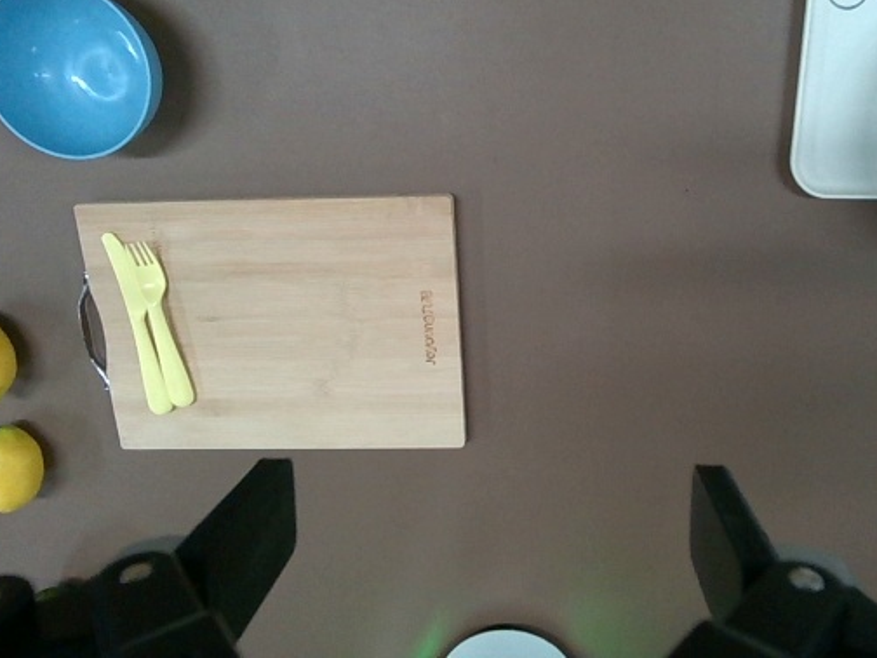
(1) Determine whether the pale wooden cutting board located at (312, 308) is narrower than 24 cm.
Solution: No.
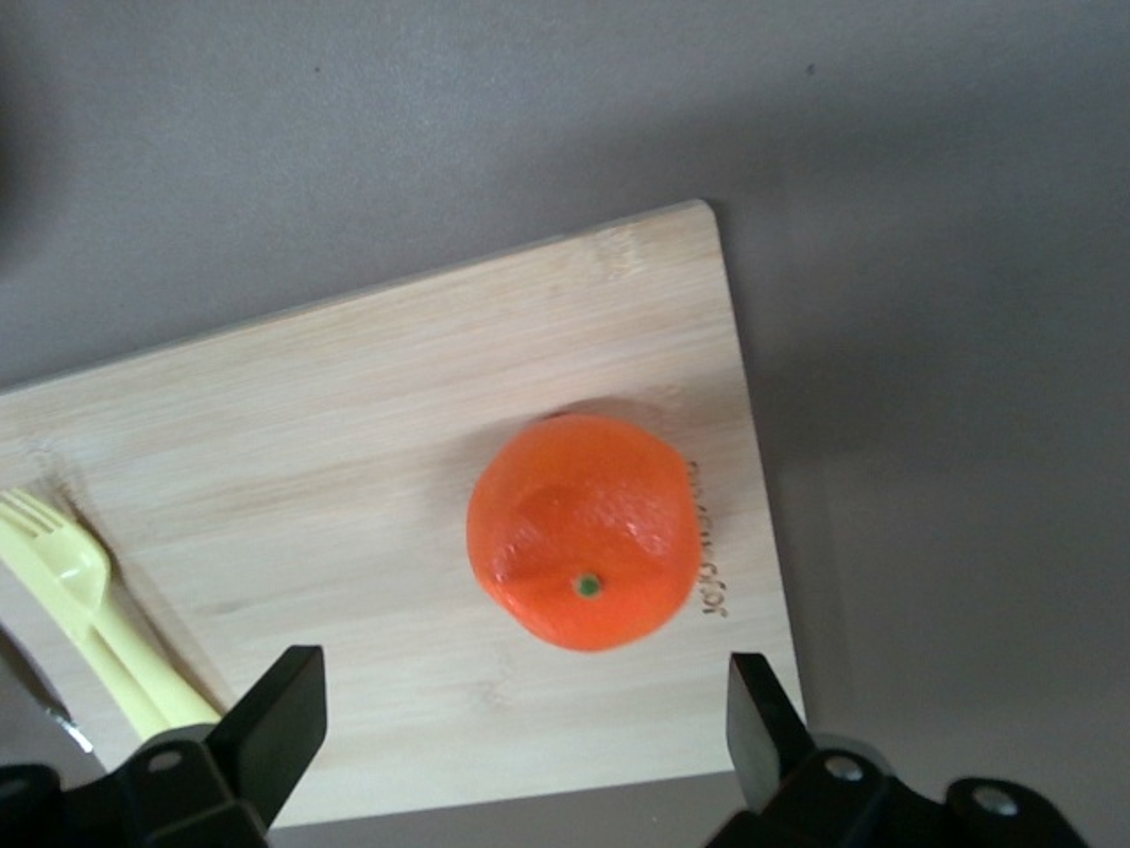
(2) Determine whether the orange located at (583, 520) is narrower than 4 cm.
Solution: No.
